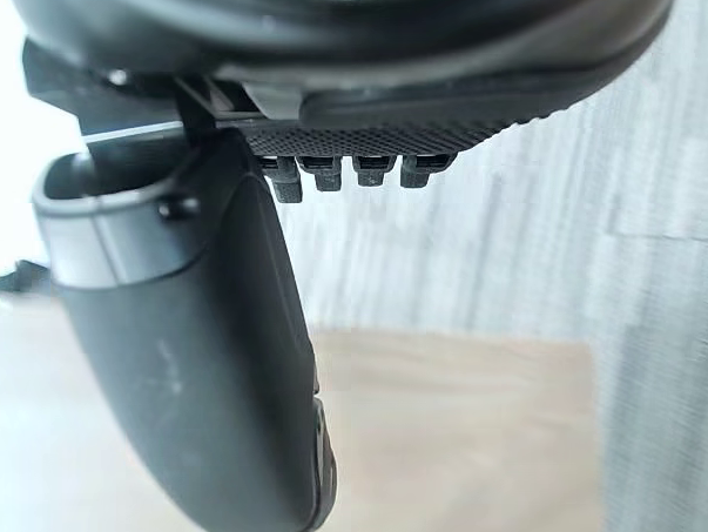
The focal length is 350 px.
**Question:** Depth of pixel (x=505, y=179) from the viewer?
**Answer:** 74.6cm

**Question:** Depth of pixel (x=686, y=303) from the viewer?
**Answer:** 50.4cm

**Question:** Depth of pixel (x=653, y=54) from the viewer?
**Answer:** 56.3cm

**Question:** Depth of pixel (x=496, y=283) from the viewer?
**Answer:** 73.3cm

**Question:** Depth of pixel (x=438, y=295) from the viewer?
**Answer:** 84.5cm

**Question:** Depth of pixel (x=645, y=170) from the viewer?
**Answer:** 55.9cm

